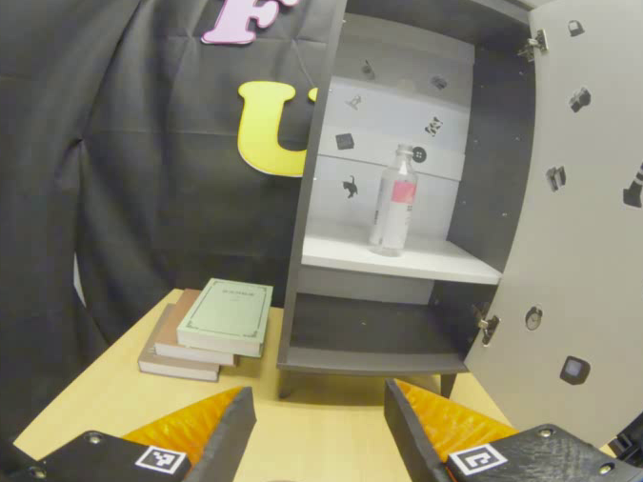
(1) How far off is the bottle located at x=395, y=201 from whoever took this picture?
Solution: 0.489 m.
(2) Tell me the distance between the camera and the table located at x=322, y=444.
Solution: 0.432 m.
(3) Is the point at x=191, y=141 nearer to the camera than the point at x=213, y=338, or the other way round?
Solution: The point at x=213, y=338.
